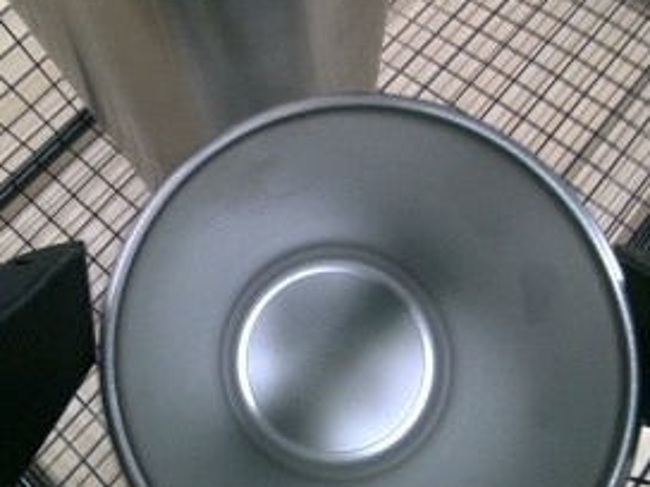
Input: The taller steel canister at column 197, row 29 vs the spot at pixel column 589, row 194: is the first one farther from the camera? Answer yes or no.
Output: No.
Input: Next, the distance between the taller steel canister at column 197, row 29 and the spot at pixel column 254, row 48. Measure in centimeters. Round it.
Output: 1
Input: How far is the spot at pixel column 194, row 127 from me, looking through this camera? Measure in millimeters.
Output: 102
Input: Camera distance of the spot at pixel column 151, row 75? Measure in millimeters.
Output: 99
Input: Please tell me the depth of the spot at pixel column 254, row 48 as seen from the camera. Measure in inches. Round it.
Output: 4
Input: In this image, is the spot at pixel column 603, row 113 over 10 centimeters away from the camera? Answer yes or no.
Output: Yes.
